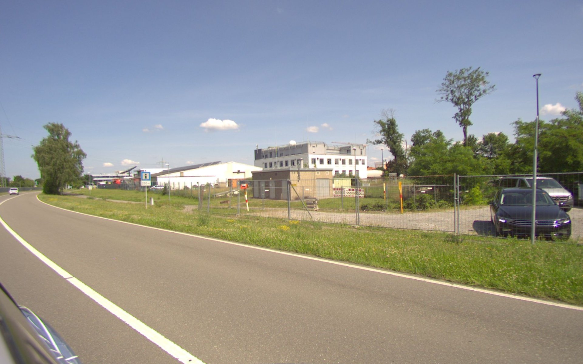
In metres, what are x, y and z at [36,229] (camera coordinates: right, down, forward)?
(-9.47, 1.77, 11.47)

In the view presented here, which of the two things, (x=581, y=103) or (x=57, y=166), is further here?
(x=57, y=166)

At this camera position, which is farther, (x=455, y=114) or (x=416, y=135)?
(x=416, y=135)

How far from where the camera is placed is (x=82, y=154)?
223ft

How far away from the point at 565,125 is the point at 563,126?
1970mm

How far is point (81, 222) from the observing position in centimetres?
1337

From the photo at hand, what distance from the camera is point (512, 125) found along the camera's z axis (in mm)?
23589

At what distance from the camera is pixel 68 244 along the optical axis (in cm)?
817

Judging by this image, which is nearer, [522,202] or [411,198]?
[522,202]

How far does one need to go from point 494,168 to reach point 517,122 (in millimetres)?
3905

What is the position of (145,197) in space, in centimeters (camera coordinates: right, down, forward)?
(-2479, 272, 5329)

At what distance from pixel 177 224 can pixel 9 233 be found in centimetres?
560

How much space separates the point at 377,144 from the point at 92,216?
72626 mm

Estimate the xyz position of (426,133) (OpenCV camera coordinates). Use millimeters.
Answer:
(35633, -11882, 77509)

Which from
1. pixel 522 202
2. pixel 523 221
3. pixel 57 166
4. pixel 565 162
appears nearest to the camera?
pixel 523 221

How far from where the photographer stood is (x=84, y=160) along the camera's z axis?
69.3 metres

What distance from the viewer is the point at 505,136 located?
6243cm

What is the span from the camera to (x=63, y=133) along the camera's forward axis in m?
67.6

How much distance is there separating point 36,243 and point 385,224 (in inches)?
473

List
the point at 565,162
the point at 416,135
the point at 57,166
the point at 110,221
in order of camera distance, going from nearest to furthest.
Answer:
the point at 110,221 → the point at 565,162 → the point at 57,166 → the point at 416,135

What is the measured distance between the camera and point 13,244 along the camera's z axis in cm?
827

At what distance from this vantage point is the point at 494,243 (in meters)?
7.14

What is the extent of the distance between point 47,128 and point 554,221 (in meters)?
83.3
